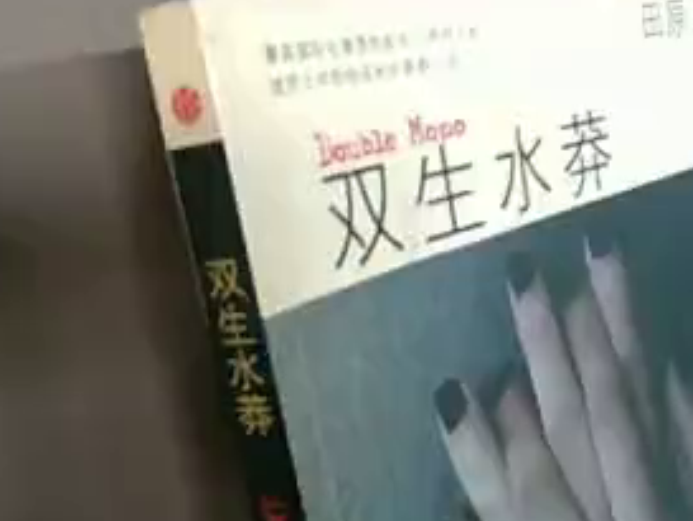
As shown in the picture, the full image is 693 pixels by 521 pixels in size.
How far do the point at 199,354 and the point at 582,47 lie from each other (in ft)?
0.341

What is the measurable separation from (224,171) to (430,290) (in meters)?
0.049

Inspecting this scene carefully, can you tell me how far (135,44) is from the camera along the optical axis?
0.185 meters

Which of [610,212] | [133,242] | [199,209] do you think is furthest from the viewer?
[610,212]

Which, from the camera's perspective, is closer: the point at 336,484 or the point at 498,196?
the point at 336,484

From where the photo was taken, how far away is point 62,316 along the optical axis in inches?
7.09

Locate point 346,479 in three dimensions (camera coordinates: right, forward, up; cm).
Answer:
(0.0, 16.6, -3.7)

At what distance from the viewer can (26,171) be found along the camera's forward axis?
17.5 cm

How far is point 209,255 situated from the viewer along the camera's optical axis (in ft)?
0.511

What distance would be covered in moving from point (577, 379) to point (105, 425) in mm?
98

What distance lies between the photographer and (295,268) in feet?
0.523

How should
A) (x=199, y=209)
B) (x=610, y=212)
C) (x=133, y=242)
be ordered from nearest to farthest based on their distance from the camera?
(x=199, y=209) < (x=133, y=242) < (x=610, y=212)

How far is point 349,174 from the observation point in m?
0.169

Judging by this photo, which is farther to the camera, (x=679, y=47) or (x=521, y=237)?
(x=679, y=47)

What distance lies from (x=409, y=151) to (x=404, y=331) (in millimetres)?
33

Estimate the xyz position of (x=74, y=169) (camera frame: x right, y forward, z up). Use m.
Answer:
(-0.048, 0.180, 0.016)

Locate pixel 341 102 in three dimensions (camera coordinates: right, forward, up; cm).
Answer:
(-0.1, 16.7, 2.7)

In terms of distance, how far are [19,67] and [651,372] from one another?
0.503ft

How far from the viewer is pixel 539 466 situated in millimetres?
202

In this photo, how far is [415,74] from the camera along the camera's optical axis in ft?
0.588

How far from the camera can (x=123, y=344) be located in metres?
0.187

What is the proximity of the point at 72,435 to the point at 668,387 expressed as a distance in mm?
139

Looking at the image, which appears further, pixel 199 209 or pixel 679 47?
pixel 679 47
